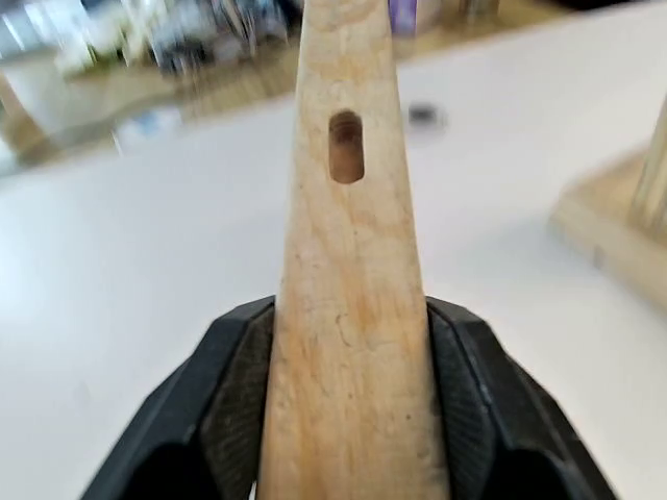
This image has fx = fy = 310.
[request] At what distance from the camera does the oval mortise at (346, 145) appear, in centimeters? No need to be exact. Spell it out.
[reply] Eleven centimetres
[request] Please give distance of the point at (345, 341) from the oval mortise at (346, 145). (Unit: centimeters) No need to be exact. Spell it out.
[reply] Seven centimetres
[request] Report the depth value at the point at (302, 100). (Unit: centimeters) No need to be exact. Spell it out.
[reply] Eleven centimetres
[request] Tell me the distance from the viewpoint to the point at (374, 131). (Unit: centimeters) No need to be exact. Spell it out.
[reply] Ten centimetres
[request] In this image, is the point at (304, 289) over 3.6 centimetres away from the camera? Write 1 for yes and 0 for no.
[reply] 1
